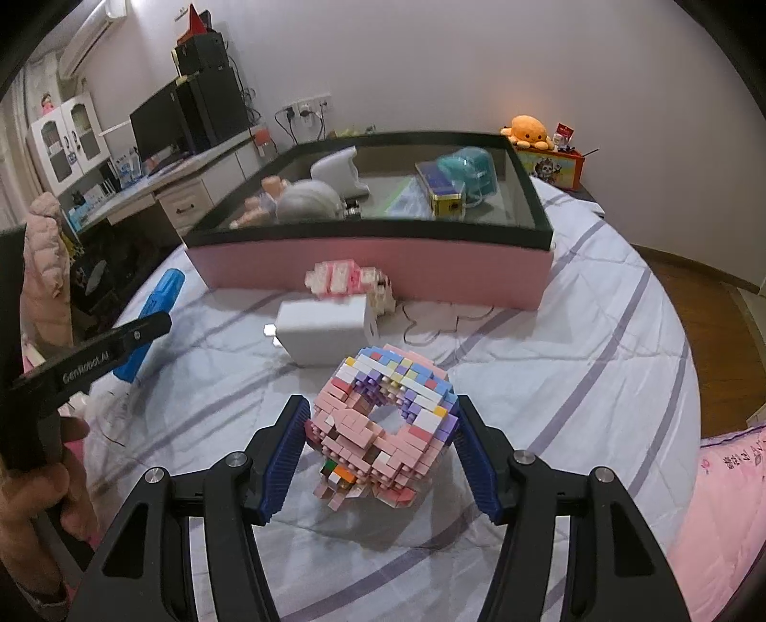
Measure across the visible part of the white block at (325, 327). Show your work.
True size ≈ 3.7 cm
Opposite edges: (323, 299), (329, 365)
Size in pixels = sqrt((329 - 323)^2 + (365 - 299)^2) = 66 px
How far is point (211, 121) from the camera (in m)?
0.85
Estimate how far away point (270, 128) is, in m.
1.12
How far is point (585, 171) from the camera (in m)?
0.97
